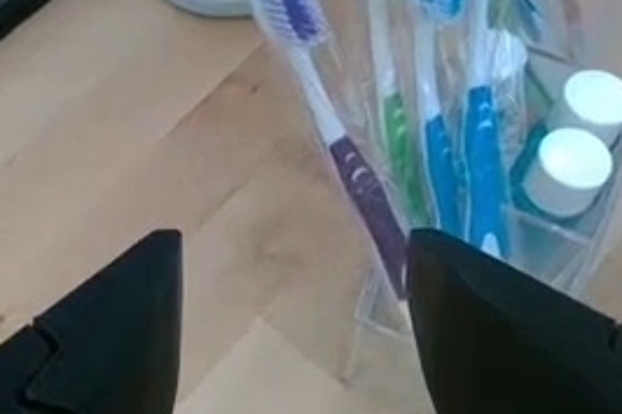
Tell me the width of the white cap near (571, 171) in the real world. Report lengths in cm. Return JSON.

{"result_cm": 2.2}

Let me know the depth of the handle near (358, 176). Report lengths in cm. Return JSON.

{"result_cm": 23.1}

Estimate the camera's range to the toothbrush near (291, 12). Report lengths in cm. Return JSON.

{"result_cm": 20.2}

